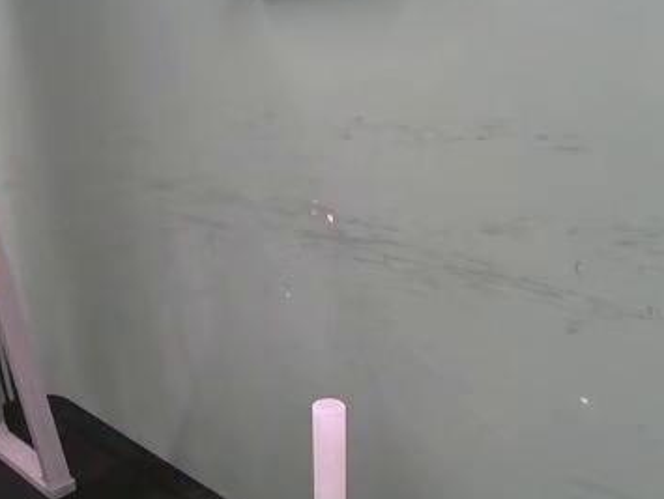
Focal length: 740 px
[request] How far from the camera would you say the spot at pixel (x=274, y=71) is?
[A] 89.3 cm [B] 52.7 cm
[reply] [A] 89.3 cm
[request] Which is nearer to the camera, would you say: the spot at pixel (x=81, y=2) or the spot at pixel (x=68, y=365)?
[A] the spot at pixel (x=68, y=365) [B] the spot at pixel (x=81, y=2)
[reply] [B] the spot at pixel (x=81, y=2)
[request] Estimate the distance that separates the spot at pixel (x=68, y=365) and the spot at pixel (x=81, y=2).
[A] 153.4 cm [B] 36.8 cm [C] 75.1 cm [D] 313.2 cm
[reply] [C] 75.1 cm
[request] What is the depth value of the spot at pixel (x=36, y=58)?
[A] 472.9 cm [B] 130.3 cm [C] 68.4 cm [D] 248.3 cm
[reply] [B] 130.3 cm
